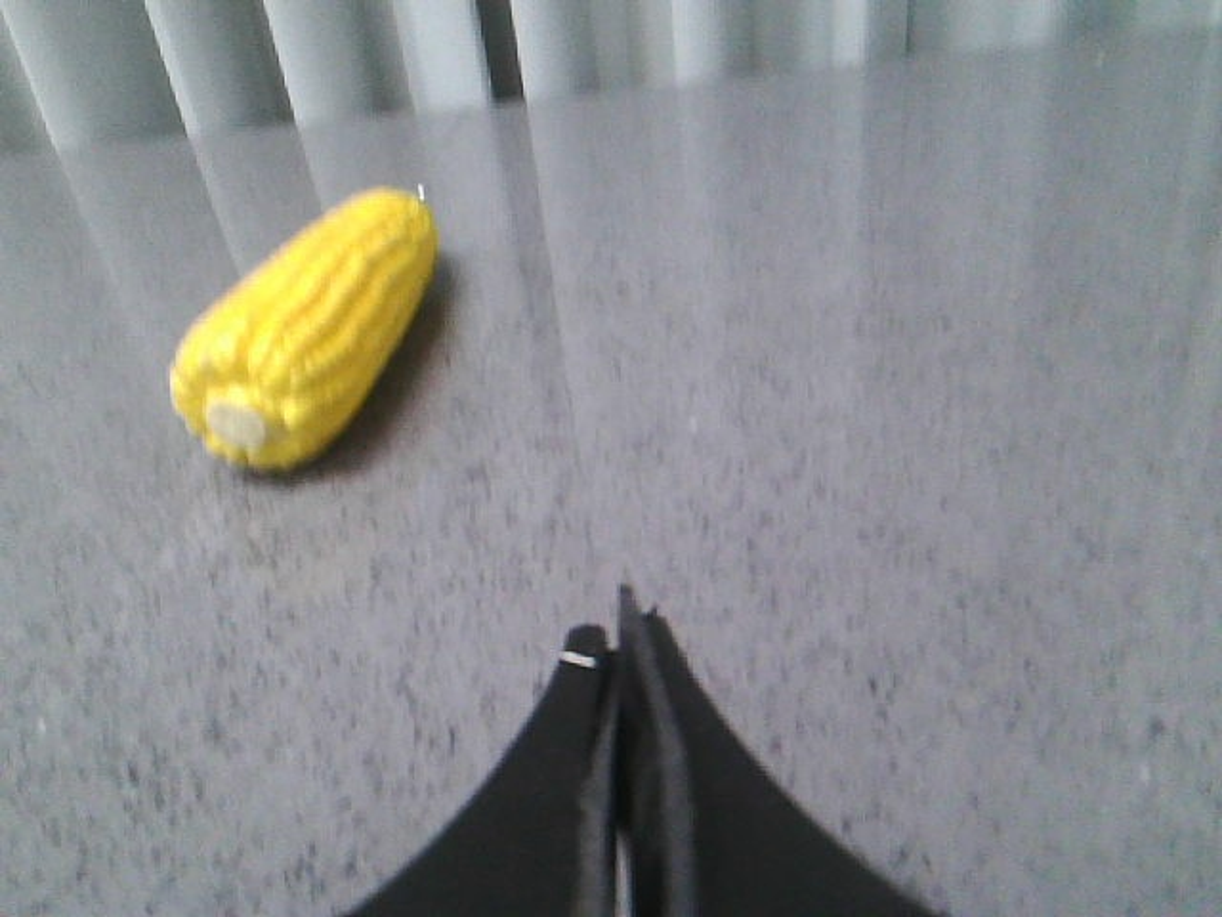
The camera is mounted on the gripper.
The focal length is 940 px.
### What's the grasp width for the corn at (x=306, y=329)?
5.6 cm

### distance from camera to the corn at (x=306, y=329)?
27.7 cm

